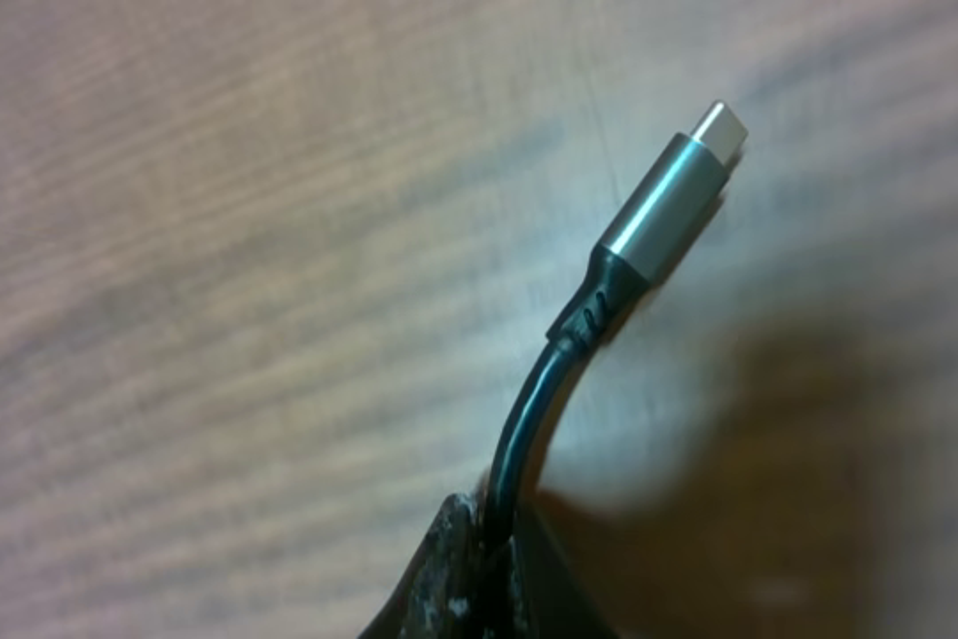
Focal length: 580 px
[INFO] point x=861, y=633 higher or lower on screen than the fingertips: lower
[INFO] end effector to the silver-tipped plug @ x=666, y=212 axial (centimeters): 1.7
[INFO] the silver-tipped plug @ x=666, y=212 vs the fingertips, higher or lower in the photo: higher
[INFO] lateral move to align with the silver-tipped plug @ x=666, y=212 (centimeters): right 2.5
